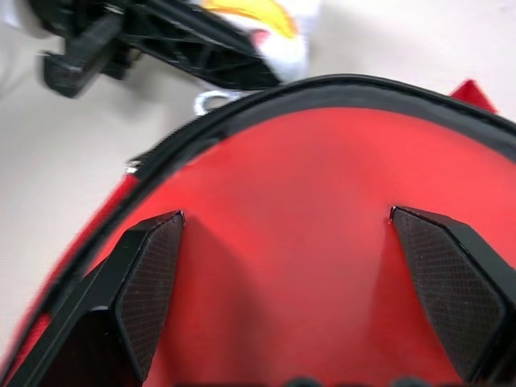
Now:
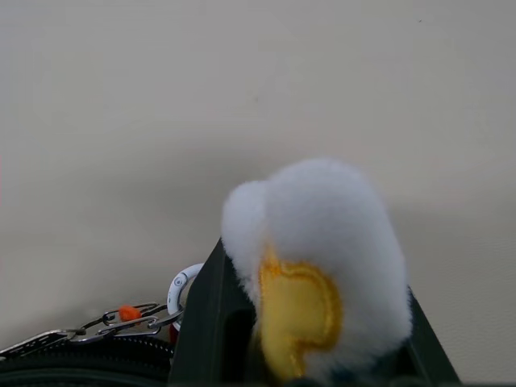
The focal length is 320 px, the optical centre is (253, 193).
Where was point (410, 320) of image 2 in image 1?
on the gripper
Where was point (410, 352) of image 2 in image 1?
on the gripper
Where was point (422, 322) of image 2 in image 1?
on the gripper
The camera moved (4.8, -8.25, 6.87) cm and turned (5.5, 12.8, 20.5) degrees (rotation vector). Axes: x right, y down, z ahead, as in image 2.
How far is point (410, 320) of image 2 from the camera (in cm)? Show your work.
In image 1: it moves with the camera, so can't triangulate
Depth ~ 6.3 cm
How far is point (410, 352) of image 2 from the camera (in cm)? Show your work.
In image 1: it moves with the camera, so can't triangulate
Depth ~ 5.9 cm
